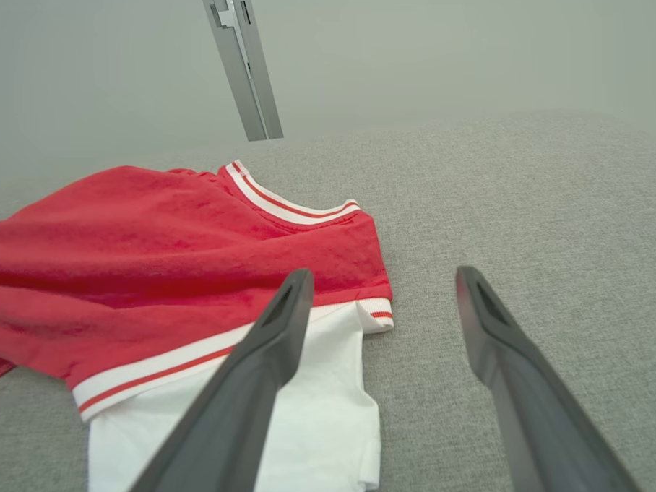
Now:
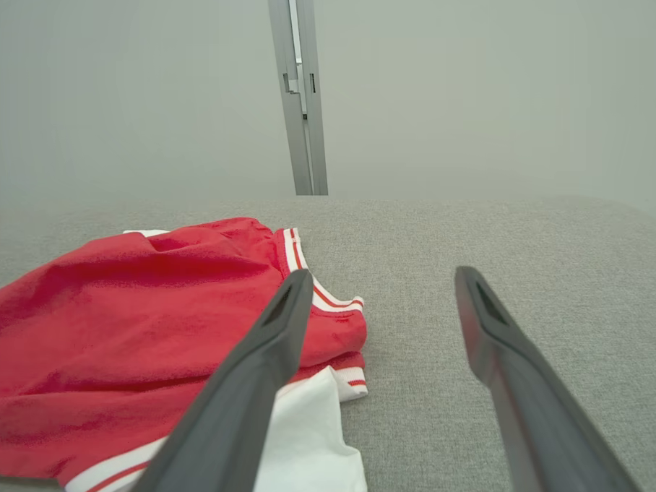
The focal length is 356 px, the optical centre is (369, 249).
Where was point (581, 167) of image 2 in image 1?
[551, 81]
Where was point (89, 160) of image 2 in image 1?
[14, 134]
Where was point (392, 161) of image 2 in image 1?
[349, 96]
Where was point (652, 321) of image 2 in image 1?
[633, 228]
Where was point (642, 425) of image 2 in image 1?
[627, 342]
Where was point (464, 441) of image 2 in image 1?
[429, 384]
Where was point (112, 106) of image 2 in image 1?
[25, 69]
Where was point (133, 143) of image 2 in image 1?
[58, 109]
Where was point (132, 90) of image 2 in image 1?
[43, 47]
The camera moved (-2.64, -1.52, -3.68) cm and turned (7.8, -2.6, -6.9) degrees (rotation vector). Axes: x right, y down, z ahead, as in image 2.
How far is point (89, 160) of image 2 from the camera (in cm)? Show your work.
Match in image 1: (14, 134)
Lens distortion: too large to triangulate
Depth by eye ≈ 80.8 cm
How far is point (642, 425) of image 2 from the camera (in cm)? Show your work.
Match in image 1: (627, 342)
Lens distortion: too large to triangulate
Depth by eye ≈ 20.8 cm
